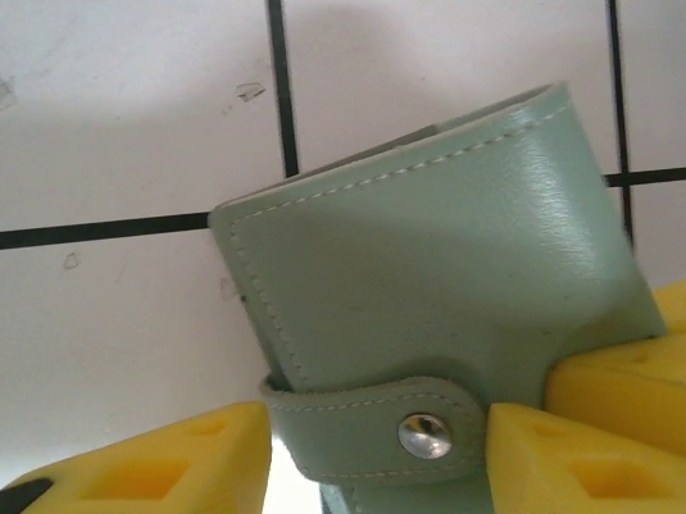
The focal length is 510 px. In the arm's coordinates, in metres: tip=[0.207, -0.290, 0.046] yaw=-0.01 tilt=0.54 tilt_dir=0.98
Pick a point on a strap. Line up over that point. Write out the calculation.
Strap: pixel (336, 408)
Spot straight below the gripper: (379, 426)
Gap right in the picture ≈ -0.007 m
Gap up in the picture ≈ 0.003 m
Picture right, in the arm's axes = (cos(yaw), sin(yaw)) = (cos(-0.01), sin(-0.01)) = (1.000, -0.010)
Picture up, in the arm's axes = (-sin(yaw), cos(yaw)) = (0.010, 1.000)
Move = gap right × picture right + gap up × picture up = -0.007 × (1.000, -0.010) + 0.003 × (0.010, 1.000) = (-0.007, 0.003) m
Goal = tip + move = (0.207, -0.290) + (-0.007, 0.003) = (0.200, -0.287) m
Length of the move = √((-0.007)² + 0.003²) = 0.008 m
Lined up before the move (within 0.02 m)? 0.008 < 0.02, so yes
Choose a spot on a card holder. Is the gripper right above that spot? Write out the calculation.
Card holder: pixel (439, 264)
Spot straight below the gripper: (379, 426)
Gap right in the picture ≈ 0.006 m
Gap up in the picture ≈ 0.031 m
Picture right, in the arm's axes = (cos(yaw), sin(yaw)) = (cos(-0.01), sin(-0.01)) = (1.000, -0.010)
Picture up, in the arm's axes = (-sin(yaw), cos(yaw)) = (0.010, 1.000)
Move = gap right × picture right + gap up × picture up = 0.006 × (1.000, -0.010) + 0.031 × (0.010, 1.000) = (0.006, 0.031) m
Goal = tip + move = (0.207, -0.290) + (0.006, 0.031) = (0.213, -0.259) m
Length of the move = √(0.006² + 0.031²) = 0.032 m
Lined up (within 0.02 m)? 0.032 ≥ 0.02, so no
